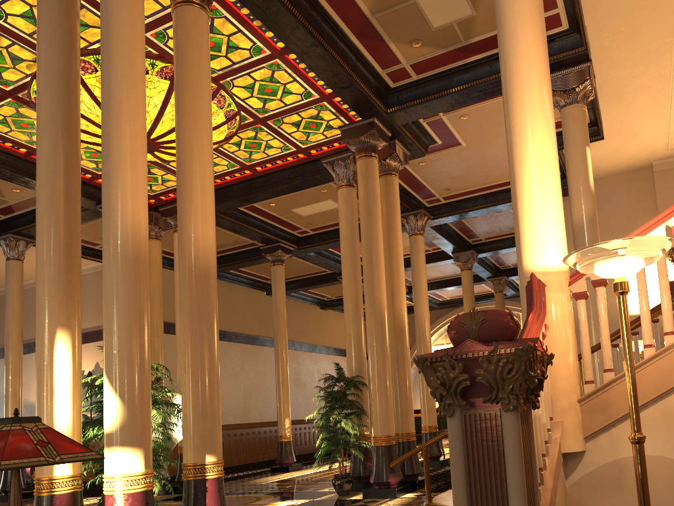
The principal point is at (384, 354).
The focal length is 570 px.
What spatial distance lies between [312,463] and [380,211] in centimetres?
952

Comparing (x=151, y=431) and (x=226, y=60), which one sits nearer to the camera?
(x=151, y=431)

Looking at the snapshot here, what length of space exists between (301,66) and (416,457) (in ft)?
20.3

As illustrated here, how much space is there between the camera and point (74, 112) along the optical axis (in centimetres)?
517

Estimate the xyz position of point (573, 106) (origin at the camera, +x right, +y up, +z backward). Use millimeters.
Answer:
(2670, 3526, -8124)

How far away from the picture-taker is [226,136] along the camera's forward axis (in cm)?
940

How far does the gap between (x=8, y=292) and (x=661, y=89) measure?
13779mm

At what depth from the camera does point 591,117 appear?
397 inches

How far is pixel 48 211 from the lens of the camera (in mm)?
4943

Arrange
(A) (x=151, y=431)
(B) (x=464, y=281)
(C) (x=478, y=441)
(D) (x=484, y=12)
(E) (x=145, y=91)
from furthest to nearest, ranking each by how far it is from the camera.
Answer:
(B) (x=464, y=281) > (D) (x=484, y=12) > (E) (x=145, y=91) > (A) (x=151, y=431) > (C) (x=478, y=441)

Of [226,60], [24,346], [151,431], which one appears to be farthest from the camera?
[24,346]

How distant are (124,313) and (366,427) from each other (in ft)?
19.2

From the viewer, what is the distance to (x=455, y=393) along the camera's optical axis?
87.9 inches

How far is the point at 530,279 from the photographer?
3.96m

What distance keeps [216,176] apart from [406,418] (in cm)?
619

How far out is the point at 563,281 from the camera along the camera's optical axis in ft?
12.9

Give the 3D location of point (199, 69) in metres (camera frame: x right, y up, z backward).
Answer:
(-1.81, 2.76, -5.55)

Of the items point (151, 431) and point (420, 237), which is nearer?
point (151, 431)

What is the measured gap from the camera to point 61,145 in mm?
5043

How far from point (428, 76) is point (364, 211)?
2169mm

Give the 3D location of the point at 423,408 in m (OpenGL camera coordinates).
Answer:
(0.96, -1.21, -12.95)

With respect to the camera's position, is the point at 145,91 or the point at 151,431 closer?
the point at 151,431

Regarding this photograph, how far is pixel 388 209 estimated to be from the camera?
9837 mm
